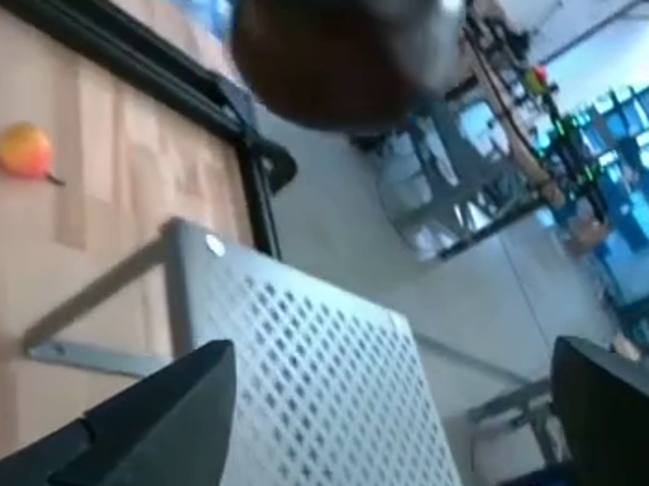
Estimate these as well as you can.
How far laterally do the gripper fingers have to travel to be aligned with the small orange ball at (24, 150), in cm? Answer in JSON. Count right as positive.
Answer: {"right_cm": -21.9}
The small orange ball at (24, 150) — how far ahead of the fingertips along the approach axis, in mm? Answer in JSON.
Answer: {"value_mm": 286}
